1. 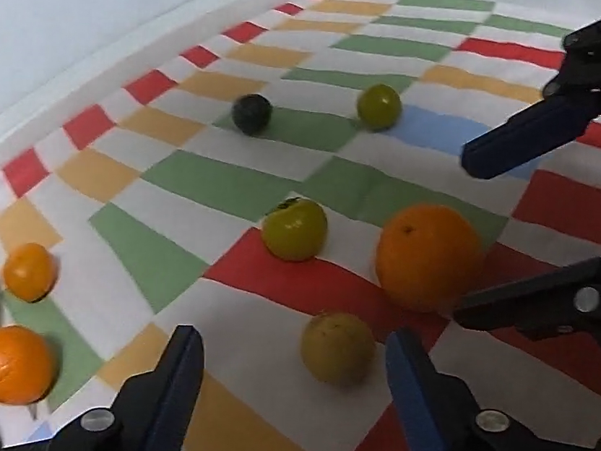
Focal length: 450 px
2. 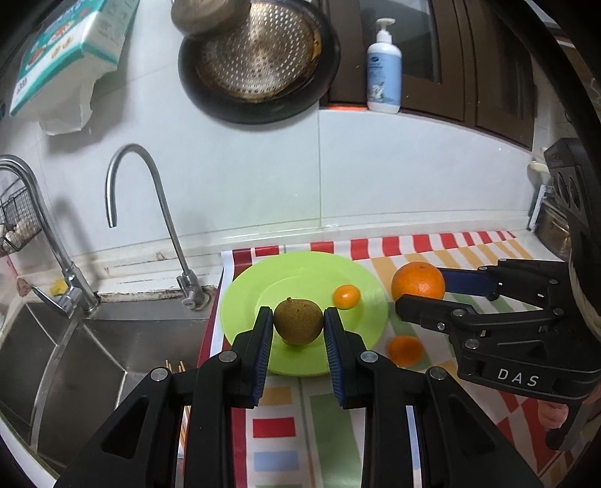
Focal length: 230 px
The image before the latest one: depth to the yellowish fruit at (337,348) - 14 cm
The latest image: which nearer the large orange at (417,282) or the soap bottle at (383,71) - The large orange
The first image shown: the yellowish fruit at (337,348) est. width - 3 cm
